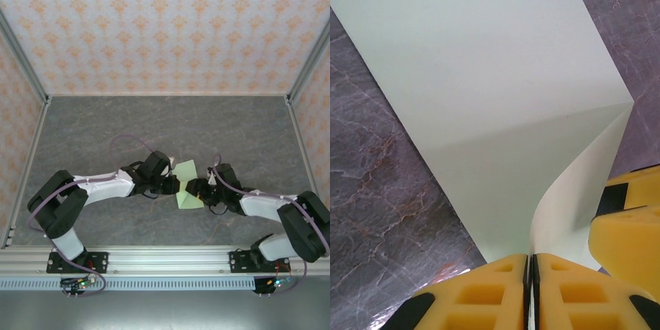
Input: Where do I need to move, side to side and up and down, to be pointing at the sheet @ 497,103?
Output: Left: 0.7 in, then up: 1.6 in
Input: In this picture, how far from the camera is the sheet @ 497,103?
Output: 5.4 in
